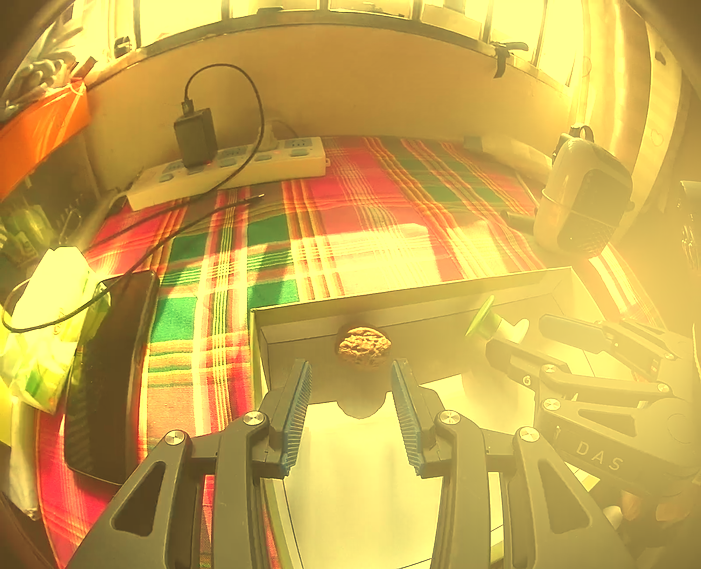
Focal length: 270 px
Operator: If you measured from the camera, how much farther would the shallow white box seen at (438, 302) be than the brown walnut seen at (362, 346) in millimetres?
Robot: 26mm
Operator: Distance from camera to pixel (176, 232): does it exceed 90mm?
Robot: yes
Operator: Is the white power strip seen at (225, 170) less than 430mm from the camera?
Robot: yes
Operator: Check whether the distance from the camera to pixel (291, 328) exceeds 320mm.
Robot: no
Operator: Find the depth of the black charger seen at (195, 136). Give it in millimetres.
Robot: 227mm
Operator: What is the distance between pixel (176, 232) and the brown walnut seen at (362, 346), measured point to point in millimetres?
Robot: 190mm
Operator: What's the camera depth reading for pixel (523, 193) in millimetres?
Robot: 319mm
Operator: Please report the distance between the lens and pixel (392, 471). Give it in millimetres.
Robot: 115mm
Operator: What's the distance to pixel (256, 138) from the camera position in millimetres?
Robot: 343mm
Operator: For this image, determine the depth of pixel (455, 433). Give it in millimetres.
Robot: 70mm
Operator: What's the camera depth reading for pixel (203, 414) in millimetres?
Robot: 127mm
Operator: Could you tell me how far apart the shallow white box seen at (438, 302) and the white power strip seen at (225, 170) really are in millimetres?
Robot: 259mm
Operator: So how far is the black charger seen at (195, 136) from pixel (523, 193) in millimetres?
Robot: 442mm
